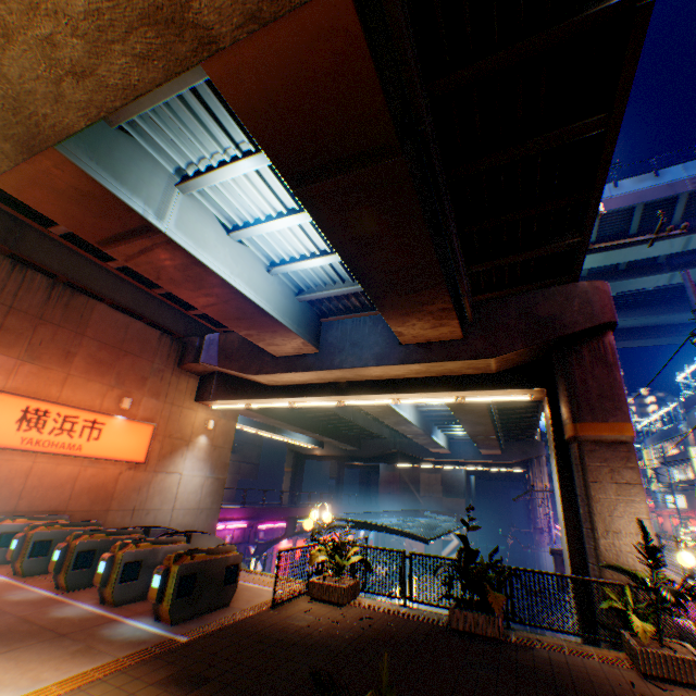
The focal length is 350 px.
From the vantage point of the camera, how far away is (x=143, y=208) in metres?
7.26

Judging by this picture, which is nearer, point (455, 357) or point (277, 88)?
point (277, 88)

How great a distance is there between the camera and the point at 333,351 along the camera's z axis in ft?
43.8

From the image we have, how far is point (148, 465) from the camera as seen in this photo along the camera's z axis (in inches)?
586

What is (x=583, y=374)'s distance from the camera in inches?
398

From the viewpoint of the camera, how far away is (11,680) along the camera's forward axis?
4684 mm

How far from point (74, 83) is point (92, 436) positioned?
12519 mm

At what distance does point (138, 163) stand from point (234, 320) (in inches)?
208

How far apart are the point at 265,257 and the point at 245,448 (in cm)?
5104

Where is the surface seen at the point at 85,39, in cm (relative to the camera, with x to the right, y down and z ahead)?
(-272, -319, 361)

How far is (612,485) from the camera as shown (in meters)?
9.02

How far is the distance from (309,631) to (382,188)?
8702 mm

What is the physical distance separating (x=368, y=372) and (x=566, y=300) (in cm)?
678

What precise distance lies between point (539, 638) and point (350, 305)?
34.5ft

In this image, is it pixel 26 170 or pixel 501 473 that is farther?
pixel 501 473

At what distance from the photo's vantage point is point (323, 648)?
6332 mm

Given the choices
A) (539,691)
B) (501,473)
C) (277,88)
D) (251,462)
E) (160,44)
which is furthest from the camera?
(251,462)

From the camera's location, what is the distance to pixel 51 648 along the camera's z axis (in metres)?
5.57

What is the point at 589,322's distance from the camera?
10.1m

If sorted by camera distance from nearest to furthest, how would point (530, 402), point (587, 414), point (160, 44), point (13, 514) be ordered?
point (160, 44)
point (587, 414)
point (13, 514)
point (530, 402)

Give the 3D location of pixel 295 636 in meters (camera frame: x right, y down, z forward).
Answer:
(-1.02, 5.59, 6.73)

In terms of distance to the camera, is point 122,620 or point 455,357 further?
point 455,357

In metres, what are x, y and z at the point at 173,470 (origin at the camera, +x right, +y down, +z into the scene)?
(-8.01, 5.61, 15.96)
